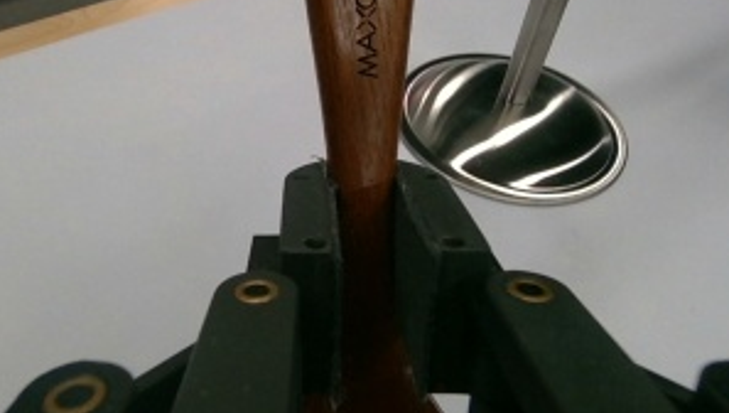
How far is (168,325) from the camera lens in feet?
0.783

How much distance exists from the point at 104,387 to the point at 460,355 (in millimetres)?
51

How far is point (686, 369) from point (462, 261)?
22.8 centimetres

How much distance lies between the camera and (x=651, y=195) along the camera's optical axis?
1.068ft

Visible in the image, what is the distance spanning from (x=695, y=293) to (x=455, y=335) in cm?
25.1

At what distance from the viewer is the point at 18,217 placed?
266 mm

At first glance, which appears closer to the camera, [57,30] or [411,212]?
[411,212]

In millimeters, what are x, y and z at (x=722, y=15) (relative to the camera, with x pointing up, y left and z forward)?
(162, -300, 475)

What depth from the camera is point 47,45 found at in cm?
36.4

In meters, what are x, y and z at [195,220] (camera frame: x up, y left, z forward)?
(-0.007, 0.091, 0.279)

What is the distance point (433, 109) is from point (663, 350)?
0.184 m

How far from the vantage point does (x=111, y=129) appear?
316 mm

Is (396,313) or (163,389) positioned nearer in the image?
(163,389)

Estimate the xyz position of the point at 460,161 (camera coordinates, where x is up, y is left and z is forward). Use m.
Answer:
(0.028, -0.056, 0.327)

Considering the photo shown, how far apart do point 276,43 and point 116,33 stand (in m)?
0.123

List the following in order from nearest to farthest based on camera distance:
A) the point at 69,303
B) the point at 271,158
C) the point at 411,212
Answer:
the point at 411,212 < the point at 69,303 < the point at 271,158

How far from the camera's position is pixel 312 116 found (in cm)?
34.3

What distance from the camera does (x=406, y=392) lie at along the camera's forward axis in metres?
0.101

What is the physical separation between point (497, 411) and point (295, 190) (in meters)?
0.046

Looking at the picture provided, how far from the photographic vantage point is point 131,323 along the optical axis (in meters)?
0.237

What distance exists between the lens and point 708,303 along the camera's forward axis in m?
0.280

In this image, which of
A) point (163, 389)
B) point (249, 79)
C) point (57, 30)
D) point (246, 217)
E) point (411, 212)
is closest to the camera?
point (163, 389)
